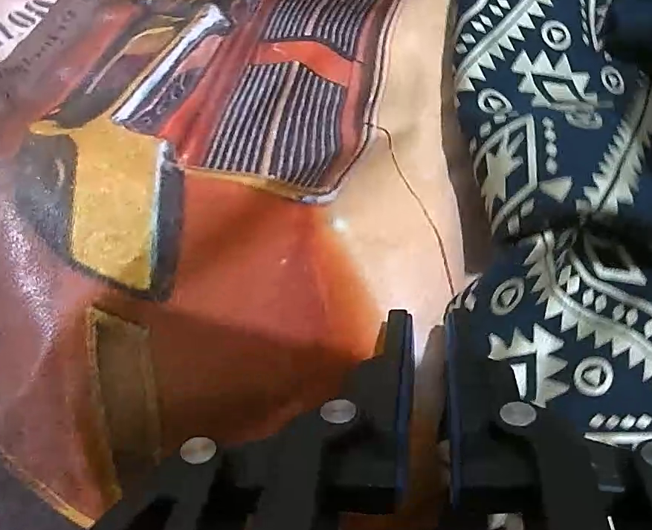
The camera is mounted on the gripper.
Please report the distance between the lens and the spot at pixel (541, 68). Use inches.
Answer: Around 5.2 inches.
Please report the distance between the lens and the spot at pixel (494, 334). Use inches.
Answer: Around 4.7 inches.
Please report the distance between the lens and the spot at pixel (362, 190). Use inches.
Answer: Around 5.4 inches.
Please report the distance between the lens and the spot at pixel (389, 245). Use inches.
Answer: Around 5.3 inches.
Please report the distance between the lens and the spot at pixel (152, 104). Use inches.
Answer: Around 4.3 inches.
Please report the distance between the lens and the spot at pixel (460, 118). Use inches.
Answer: Around 5.6 inches.
